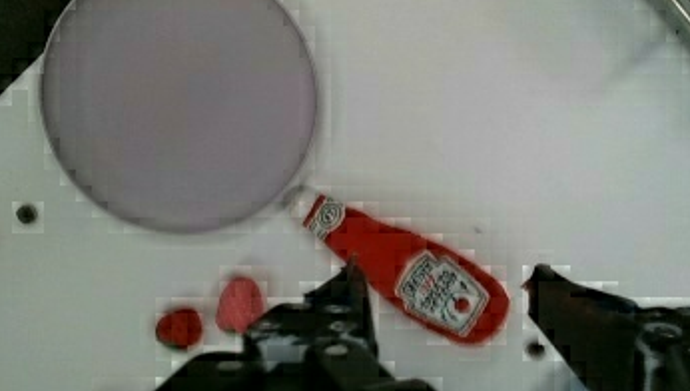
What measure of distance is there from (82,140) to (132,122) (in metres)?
0.044

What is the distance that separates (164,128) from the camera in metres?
0.522

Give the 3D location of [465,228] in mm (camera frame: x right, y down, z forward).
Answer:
(109, 30, 561)

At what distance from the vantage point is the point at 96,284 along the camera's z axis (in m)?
0.550

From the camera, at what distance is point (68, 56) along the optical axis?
0.505 meters

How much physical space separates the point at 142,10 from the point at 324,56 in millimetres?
160

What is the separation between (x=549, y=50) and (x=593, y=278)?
0.692ft

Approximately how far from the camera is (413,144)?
558 millimetres

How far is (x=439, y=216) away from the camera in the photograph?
0.560 meters

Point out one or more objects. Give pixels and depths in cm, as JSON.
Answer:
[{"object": "ketchup", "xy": [409, 270], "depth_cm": 51.5}]

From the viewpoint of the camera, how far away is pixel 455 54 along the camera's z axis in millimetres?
560

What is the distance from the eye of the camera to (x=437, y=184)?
56.0 centimetres

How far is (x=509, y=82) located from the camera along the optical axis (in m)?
0.563

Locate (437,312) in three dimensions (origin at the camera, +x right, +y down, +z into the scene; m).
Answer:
(0.076, 0.096, 0.512)

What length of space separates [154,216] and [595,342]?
43.6 cm
